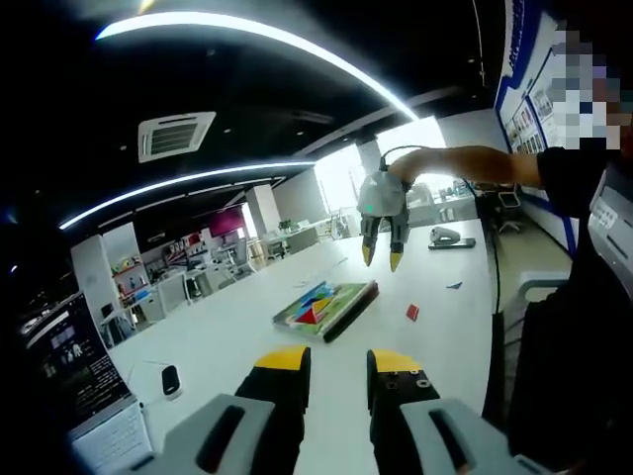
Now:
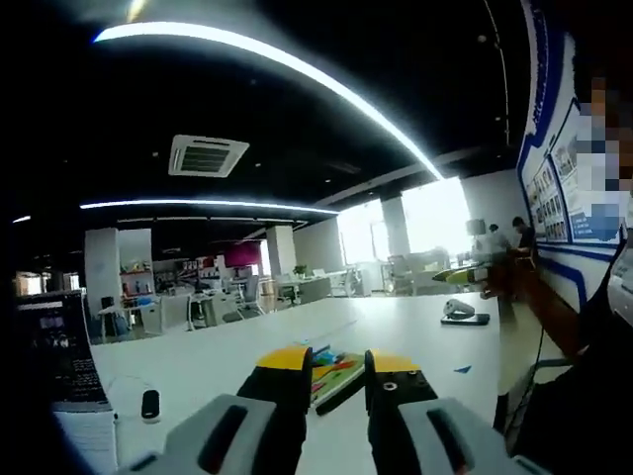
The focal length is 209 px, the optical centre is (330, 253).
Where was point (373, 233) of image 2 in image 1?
[352, 178]
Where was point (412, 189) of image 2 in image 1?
[387, 131]
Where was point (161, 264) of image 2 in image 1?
[149, 254]
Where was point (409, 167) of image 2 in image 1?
[382, 110]
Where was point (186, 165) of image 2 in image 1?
[155, 149]
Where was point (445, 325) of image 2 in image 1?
[433, 250]
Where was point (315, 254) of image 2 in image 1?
[297, 207]
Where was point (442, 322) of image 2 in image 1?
[430, 247]
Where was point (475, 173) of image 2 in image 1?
[451, 113]
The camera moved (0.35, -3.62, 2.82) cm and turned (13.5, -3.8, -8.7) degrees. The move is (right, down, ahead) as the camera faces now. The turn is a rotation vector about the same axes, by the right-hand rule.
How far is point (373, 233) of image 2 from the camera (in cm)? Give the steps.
In image 1: (352, 178)
Lens distortion: small
Without the rotation = (352, 178) rotated by (-13.5, 3.8, 8.7) degrees = (372, 234)
Parallax in x = 372 - 373 = -1 px, too small to triangulate
Depth by eye ≈ 491.2 cm
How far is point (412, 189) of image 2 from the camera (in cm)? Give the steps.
In image 1: (387, 131)
Lens distortion: too large to triangulate
Depth by eye ≈ 421.2 cm
